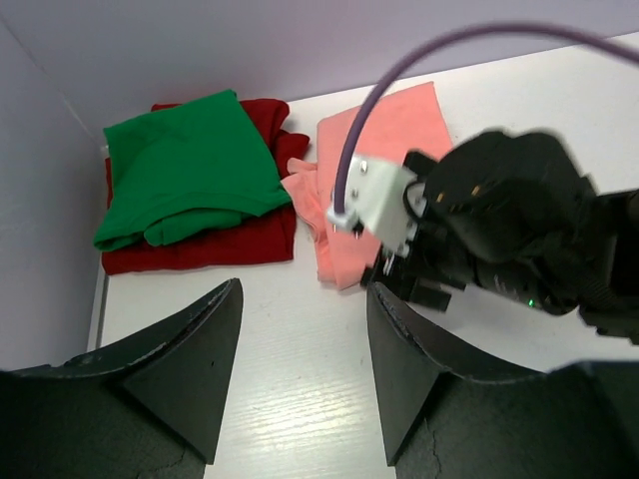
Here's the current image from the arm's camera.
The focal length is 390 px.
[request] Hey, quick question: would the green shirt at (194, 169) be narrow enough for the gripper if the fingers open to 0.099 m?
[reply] No.
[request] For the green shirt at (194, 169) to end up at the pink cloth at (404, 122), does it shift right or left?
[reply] right
